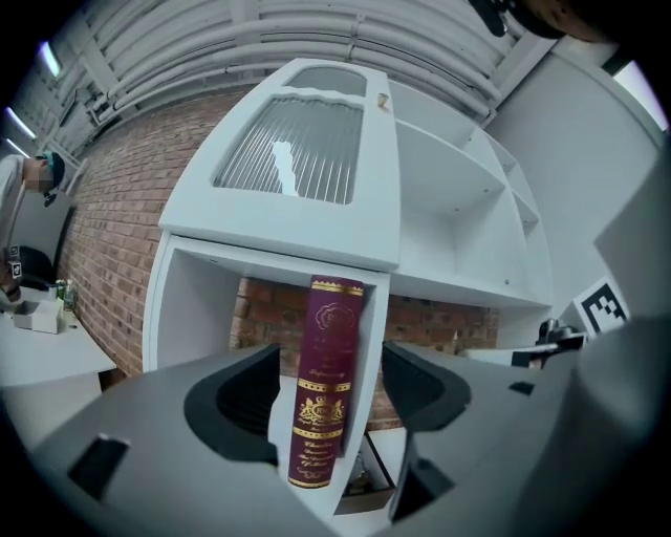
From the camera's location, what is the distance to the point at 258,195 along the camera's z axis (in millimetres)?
155

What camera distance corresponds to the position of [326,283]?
12.2cm

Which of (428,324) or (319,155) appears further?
(428,324)

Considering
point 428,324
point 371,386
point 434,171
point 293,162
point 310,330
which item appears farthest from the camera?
point 428,324

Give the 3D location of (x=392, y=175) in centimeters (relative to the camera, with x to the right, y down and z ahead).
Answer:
(7.5, -12.1, 18.2)

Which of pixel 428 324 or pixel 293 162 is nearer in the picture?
pixel 293 162

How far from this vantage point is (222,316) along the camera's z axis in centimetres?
28.9

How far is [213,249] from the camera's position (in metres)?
0.154

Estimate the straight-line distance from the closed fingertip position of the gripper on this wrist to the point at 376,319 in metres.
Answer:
0.066

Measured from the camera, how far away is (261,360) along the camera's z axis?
0.225 feet

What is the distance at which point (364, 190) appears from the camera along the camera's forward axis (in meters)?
0.172

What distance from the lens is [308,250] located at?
156mm

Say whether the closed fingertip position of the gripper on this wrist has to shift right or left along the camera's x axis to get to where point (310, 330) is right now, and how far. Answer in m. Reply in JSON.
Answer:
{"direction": "left", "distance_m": 0.026}

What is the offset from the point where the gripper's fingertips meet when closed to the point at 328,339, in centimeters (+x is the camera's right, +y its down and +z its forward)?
(-1.3, 0.0, 0.3)

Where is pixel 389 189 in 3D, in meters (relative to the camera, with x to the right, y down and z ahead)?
(0.067, -0.097, 0.177)

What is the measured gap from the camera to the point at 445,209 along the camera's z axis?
0.469 m

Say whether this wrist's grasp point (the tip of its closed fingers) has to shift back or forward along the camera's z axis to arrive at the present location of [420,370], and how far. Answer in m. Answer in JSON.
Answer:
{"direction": "back", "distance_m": 0.060}

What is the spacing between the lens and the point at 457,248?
47.5cm

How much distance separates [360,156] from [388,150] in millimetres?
51

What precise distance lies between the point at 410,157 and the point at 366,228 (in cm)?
31.7

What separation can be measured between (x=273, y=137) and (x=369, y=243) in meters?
0.211

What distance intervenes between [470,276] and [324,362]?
1.744ft

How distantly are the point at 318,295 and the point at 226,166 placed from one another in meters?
0.211

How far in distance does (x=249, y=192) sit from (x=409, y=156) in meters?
0.373

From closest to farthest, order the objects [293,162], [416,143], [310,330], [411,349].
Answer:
[411,349] → [310,330] → [293,162] → [416,143]

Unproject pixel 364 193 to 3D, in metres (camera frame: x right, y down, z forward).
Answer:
(0.034, -0.086, 0.171)

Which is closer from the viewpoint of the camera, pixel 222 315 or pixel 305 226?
pixel 305 226
